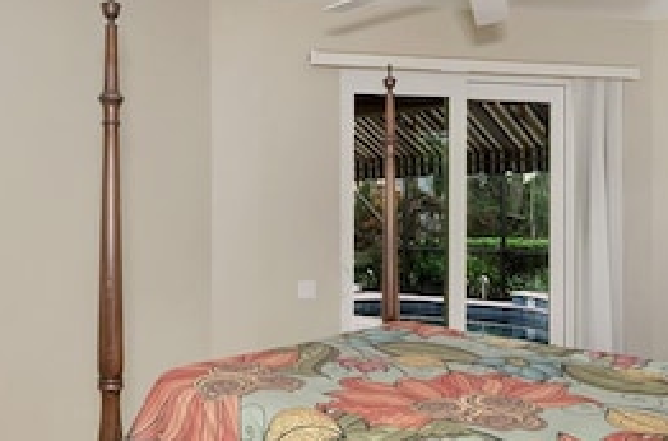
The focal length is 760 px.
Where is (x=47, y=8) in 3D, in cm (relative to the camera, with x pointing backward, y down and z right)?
(-351, -102, -139)

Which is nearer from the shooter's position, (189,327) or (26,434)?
(26,434)

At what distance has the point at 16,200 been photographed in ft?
11.1

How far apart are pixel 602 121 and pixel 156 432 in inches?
159

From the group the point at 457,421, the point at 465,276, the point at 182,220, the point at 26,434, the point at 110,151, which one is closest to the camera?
the point at 457,421

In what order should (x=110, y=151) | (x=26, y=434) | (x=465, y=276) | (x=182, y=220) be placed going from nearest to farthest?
(x=110, y=151), (x=26, y=434), (x=182, y=220), (x=465, y=276)

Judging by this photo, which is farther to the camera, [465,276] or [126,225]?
[465,276]

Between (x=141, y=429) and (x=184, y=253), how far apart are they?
7.11ft

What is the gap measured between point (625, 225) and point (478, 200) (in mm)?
1046

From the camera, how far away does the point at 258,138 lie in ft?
14.5

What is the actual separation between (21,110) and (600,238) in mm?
3660

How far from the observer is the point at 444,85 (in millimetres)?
4898

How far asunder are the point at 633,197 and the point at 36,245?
3873mm

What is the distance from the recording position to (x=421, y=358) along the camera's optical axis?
256cm

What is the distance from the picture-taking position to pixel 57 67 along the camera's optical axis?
3546mm

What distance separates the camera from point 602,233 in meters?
5.17

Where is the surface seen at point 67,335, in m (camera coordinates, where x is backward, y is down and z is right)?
(-3.63, 0.56, -1.32)

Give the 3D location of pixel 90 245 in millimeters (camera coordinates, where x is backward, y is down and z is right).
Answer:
(-3711, 128, -1235)

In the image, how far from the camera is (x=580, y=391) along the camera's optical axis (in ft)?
7.29

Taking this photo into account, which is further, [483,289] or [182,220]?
[483,289]

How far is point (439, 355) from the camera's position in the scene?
2.62m

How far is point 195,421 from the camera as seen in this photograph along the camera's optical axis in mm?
1970

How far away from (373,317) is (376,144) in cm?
108
